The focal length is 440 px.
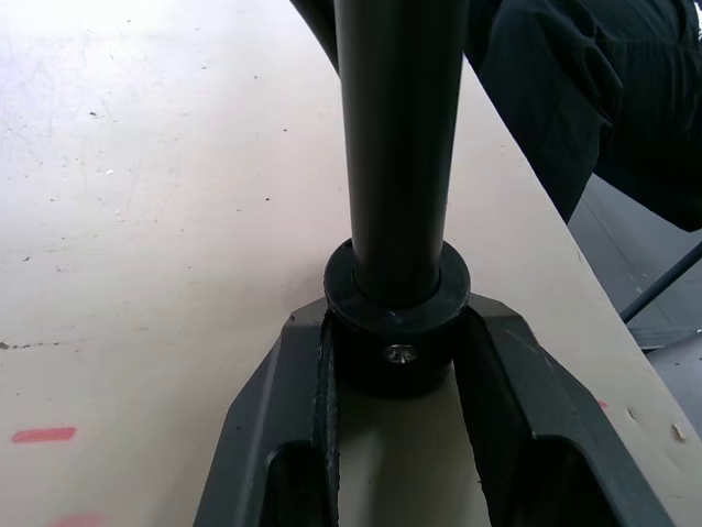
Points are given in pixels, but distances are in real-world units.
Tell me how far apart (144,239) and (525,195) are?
11.6cm

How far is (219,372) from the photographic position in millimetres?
92

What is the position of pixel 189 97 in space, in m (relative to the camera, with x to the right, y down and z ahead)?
(-0.061, -0.063, 0.162)

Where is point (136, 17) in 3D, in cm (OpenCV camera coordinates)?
(-10.2, -11.8, 20.1)

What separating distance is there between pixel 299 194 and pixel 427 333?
0.235 ft

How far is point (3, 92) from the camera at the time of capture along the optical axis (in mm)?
154

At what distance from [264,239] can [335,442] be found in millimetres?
62

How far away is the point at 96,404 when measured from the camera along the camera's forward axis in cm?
8.6

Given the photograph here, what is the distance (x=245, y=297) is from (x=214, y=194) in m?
0.041

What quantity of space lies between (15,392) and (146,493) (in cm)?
3.7

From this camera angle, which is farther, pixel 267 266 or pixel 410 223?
pixel 267 266

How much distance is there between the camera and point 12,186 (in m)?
0.124

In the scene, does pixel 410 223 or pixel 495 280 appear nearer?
pixel 410 223

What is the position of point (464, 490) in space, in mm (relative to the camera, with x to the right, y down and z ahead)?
(22, 43, 81)

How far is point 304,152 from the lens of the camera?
0.477 feet

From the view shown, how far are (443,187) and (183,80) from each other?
14.3 cm

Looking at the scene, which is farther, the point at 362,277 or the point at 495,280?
the point at 495,280

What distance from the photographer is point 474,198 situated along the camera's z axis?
137 millimetres

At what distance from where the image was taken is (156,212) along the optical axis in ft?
0.402

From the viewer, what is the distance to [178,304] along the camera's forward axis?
4.05 inches

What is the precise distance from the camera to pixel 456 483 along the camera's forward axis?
0.082 m
